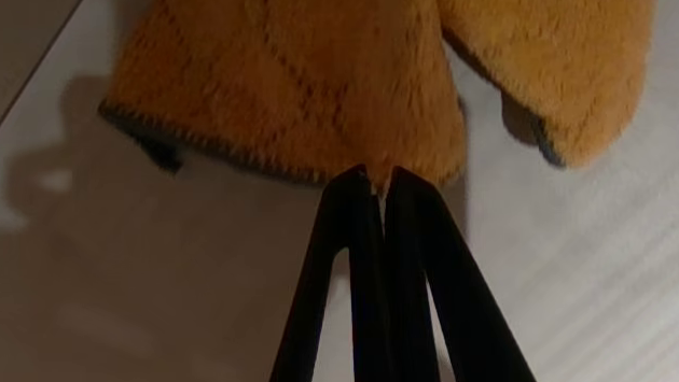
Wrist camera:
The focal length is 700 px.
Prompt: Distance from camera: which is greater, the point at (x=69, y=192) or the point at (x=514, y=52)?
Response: point at (x=69, y=192)

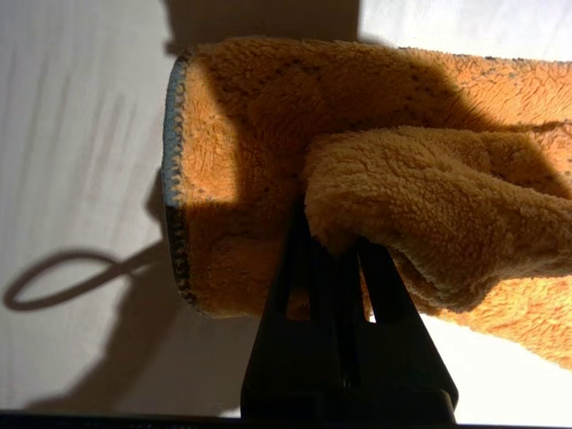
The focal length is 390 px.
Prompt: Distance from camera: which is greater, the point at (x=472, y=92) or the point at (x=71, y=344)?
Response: point at (x=71, y=344)

